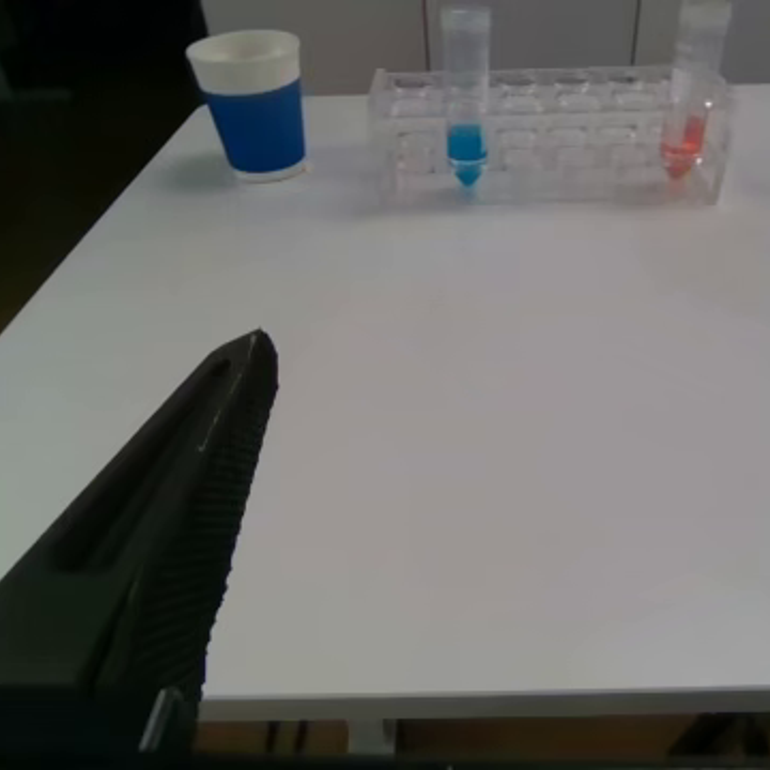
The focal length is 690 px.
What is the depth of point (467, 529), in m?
0.277
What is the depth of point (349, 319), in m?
0.389
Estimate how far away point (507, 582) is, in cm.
25.8
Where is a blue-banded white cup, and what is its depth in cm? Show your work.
Position in the image: (244, 63)
Opposite edges: (209, 108), (301, 103)
Size in pixels = sqrt((301 - 209)^2 + (108 - 103)^2) = 92 px
True size ≈ 6.4 cm
Distance from the camera = focal length * true size / size in pixels = 690 * 6.4 / 92 = 48.0 cm
